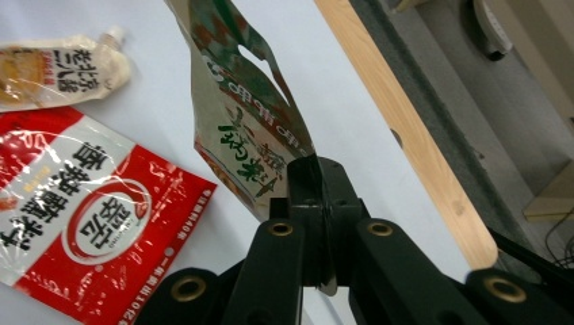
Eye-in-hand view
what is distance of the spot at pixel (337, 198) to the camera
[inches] 3.4 in.
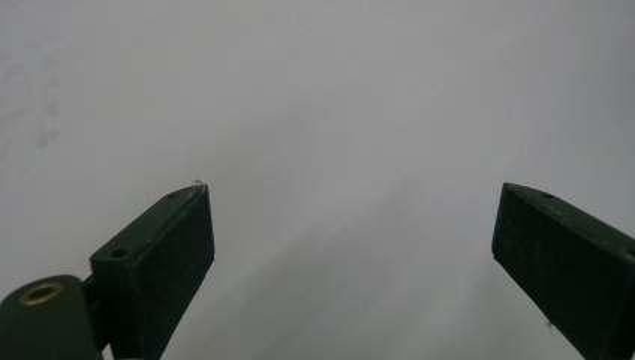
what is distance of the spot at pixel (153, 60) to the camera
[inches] 8.2 in.
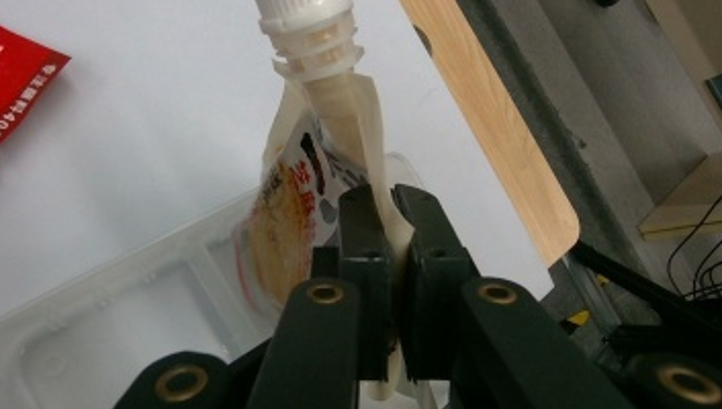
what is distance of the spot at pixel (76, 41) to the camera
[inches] 10.7 in.
